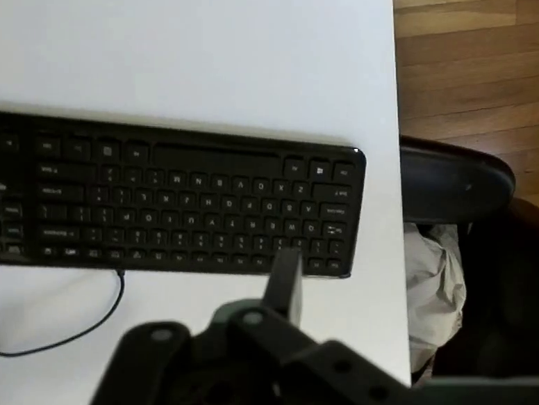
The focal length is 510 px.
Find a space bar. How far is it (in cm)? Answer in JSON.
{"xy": [176, 157], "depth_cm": 45.8}
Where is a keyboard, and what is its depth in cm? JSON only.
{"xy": [25, 190], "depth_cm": 44.5}
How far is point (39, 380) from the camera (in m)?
0.535
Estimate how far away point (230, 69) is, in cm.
45.6
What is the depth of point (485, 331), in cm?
80.5
